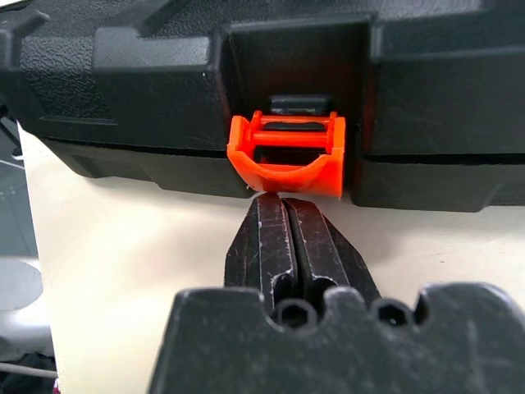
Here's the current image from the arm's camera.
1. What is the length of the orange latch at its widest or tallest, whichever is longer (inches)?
1.1 in
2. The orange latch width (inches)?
0.8 in
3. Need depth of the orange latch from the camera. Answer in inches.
3.2 in
